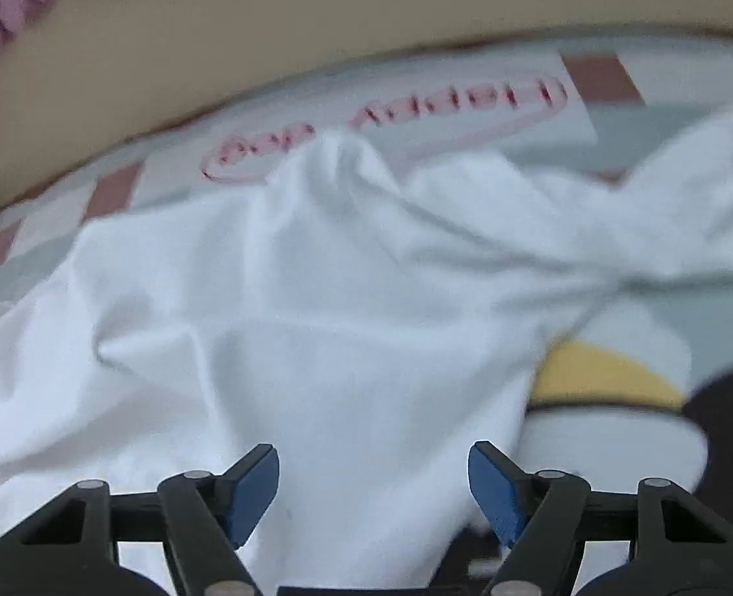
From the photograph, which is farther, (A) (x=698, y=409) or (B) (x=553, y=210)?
(B) (x=553, y=210)

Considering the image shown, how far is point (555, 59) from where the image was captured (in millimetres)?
315

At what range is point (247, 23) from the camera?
0.34m

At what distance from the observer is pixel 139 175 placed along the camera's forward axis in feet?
1.32

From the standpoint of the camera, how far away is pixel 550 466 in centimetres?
18.1

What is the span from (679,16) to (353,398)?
39.3cm

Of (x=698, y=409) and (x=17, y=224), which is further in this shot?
(x=17, y=224)

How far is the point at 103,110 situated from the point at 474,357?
16.64 inches

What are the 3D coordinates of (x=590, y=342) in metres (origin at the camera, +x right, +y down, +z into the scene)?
(0.102, 0.019, 0.203)

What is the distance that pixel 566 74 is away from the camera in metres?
0.30

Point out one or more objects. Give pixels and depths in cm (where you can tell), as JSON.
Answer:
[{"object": "crumpled white garment", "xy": [313, 296]}, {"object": "pink printed label", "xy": [392, 120], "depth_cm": 32.5}]

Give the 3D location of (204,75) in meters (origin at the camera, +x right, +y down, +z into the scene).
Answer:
(-0.142, -0.198, 0.380)

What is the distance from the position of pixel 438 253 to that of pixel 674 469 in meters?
0.14

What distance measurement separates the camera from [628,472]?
168 millimetres

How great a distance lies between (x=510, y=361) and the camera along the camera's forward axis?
0.20 m

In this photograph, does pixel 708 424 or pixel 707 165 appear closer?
pixel 708 424

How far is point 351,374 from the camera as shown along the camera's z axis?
0.675 feet

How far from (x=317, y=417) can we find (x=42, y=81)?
425mm
